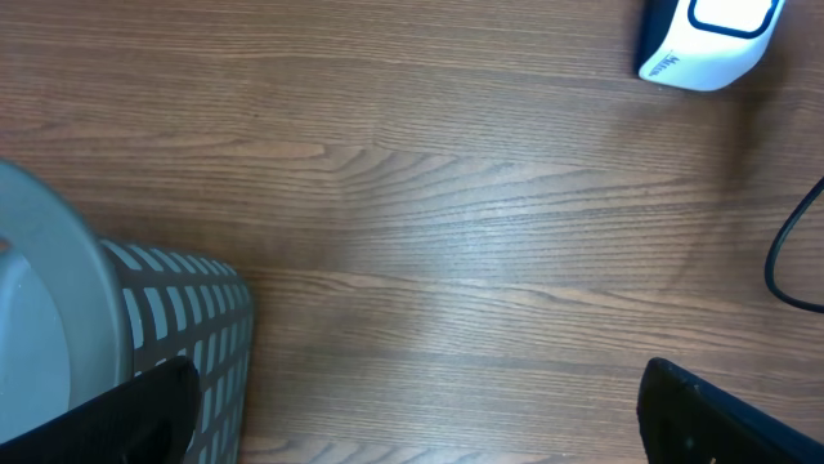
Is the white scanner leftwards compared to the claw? no
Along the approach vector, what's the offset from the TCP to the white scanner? 33.3 cm
